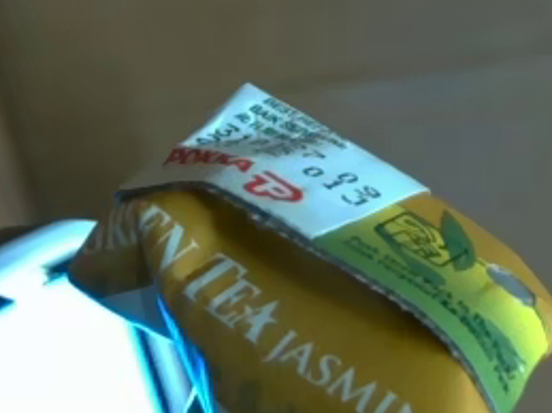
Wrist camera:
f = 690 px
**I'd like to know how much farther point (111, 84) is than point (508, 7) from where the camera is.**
Estimated 6.1 centimeters.

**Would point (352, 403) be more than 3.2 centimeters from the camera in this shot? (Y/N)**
Y

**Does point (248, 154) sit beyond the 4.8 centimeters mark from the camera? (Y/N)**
Y

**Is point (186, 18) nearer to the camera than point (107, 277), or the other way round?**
Closer: point (107, 277)

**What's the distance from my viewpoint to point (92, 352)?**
The camera is 19.1 centimeters from point (92, 352).

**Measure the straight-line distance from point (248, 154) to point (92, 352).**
My estimate is 11.8 centimeters.

